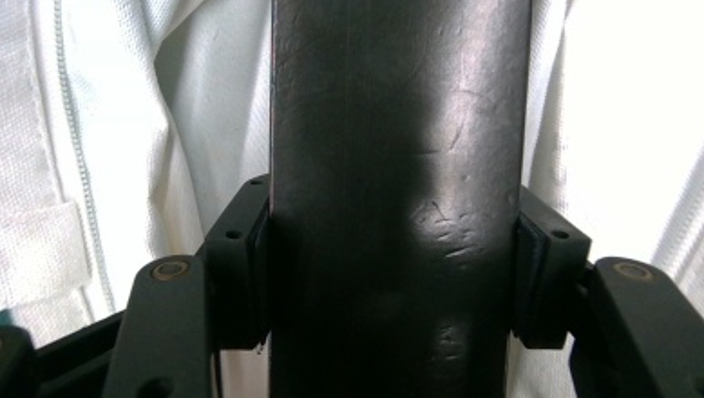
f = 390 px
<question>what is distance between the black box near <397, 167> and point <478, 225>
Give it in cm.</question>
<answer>2.0cm</answer>
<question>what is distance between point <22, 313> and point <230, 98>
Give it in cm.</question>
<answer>9.5cm</answer>
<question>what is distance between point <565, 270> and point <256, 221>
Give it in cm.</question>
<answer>5.9cm</answer>
